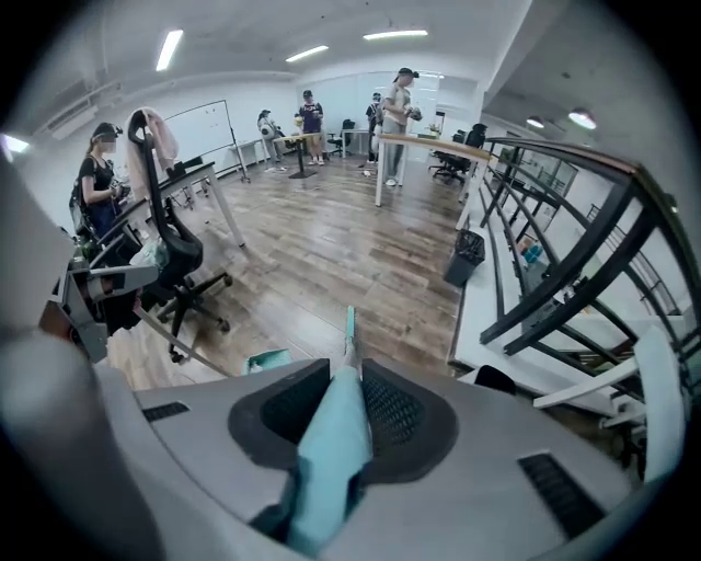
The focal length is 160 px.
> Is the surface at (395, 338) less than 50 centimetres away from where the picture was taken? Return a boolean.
false
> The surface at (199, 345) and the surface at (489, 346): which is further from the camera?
The surface at (199, 345) is the farther one.
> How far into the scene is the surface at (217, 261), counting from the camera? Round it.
Around 125 centimetres.
